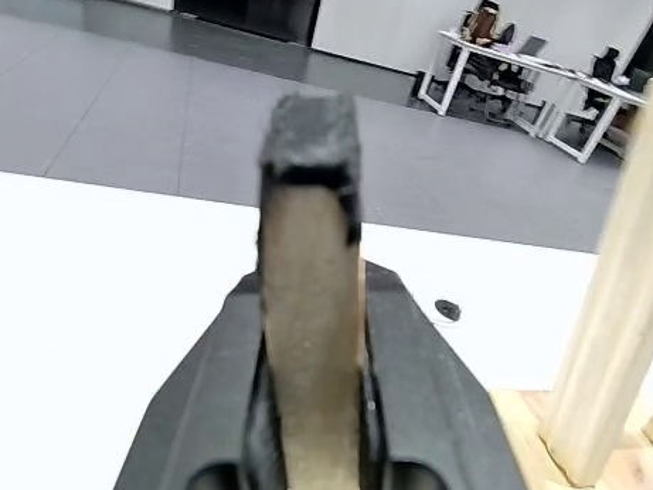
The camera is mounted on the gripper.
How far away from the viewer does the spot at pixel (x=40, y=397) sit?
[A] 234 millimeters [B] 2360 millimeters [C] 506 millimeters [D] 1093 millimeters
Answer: [A]
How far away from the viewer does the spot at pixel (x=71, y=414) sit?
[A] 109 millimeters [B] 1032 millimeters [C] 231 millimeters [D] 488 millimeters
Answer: [C]
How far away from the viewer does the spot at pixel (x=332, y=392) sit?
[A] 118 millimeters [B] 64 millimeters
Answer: [B]
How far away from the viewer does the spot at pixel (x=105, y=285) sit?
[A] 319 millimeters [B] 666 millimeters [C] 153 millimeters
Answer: [A]
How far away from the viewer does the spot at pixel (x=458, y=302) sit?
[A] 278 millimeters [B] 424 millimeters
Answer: [B]
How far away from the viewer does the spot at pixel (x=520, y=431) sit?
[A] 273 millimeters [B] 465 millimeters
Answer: [A]
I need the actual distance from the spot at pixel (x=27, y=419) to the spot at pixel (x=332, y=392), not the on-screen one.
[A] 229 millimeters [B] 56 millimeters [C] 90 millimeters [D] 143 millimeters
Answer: [A]
